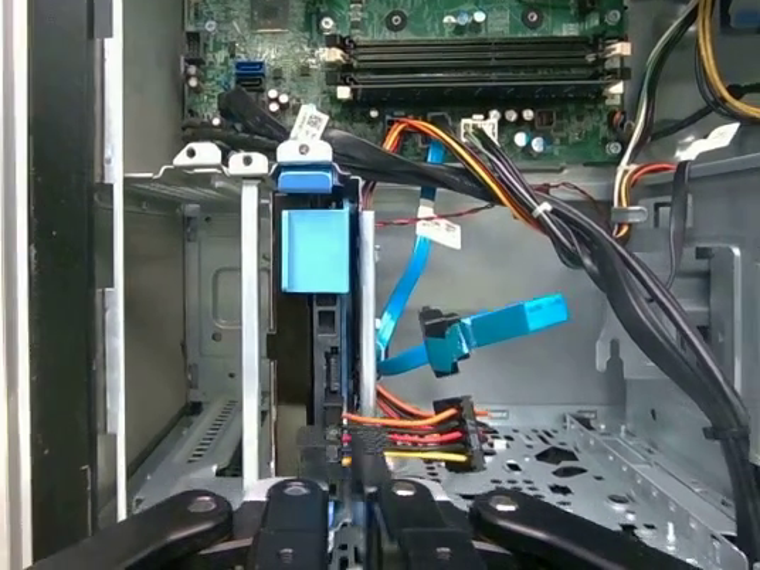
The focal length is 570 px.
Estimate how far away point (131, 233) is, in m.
0.24
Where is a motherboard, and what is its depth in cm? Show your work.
Position in the image: (370, 6)
Edges: (188, 24), (626, 28)
Apparent span = √((626 − 188)² + (28 − 24)²) = 438 px
Actual span ≈ 24.4 cm
Distance from the camera = focal length × actual span / apparent span = 570 × 24.4 / 438 = 31.8 cm
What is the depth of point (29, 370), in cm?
16.7
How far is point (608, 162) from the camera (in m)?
0.31
